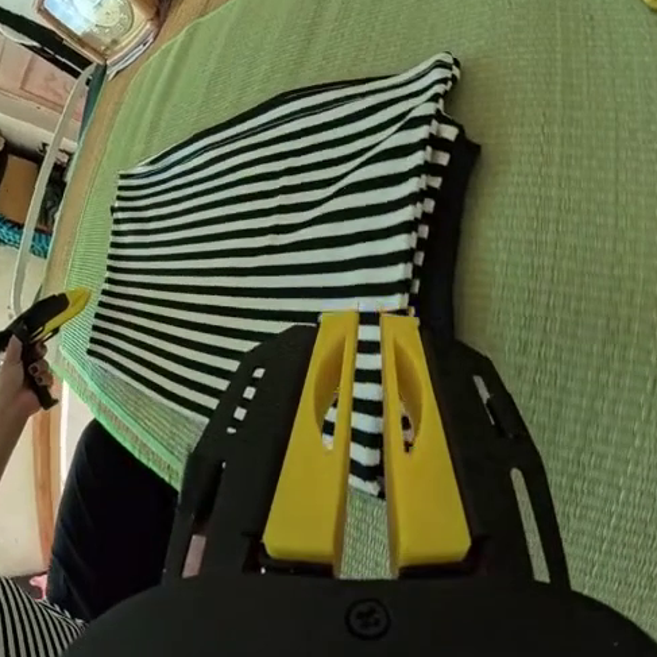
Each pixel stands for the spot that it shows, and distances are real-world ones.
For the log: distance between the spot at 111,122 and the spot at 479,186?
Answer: Approximately 969 millimeters.
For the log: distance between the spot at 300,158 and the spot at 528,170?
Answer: Approximately 206 millimeters.
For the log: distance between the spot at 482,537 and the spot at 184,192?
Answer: Approximately 493 millimeters.
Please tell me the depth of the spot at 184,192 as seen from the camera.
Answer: Approximately 450 millimeters.
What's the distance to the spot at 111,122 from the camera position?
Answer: Approximately 797 millimeters.
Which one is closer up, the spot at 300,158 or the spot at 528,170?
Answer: The spot at 528,170.
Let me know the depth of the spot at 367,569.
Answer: Approximately 230 millimeters.
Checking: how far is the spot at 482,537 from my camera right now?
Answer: Approximately 58 millimeters.
